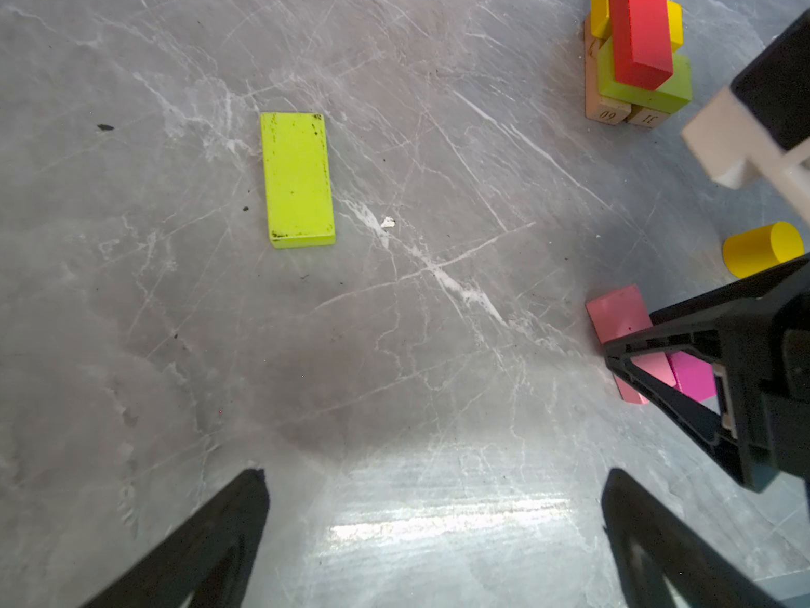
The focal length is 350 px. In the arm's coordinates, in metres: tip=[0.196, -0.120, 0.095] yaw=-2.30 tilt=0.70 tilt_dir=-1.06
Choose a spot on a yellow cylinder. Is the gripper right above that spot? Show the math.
Yellow cylinder: pixel (760, 248)
Spot straight below the gripper: (385, 432)
Error right in the picture ≈ 0.241 m
Error up in the picture ≈ 0.100 m
Picture right, in the arm's axes = (cos(yaw), sin(yaw)) = (cos(-2.30), sin(-2.30)) = (-0.666, -0.746)
Picture up, in the arm's axes = (-sin(yaw), cos(yaw)) = (0.746, -0.666)
Move = error right × picture right + error up × picture up = 0.241 × (-0.666, -0.746) + 0.100 × (0.746, -0.666) = (-0.086, -0.246) m
Target = tip + move = (0.196, -0.120) + (-0.086, -0.246) = (0.110, -0.366) m
Distance to move = √((-0.086)² + (-0.246)²) = 0.261 m
Lined up (within 0.02 m)? 0.261 ≥ 0.02, so no
